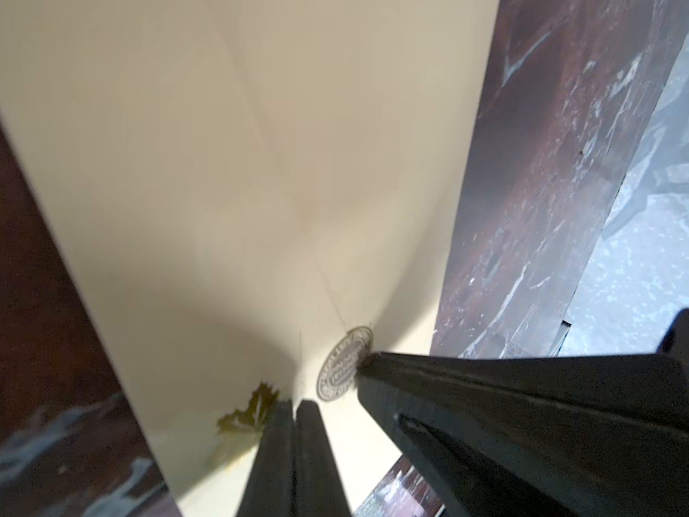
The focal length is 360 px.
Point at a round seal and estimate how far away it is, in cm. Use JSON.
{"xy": [338, 370], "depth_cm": 11.1}
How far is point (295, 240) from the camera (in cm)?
7.8
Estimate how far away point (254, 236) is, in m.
0.069
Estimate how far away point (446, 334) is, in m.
0.173
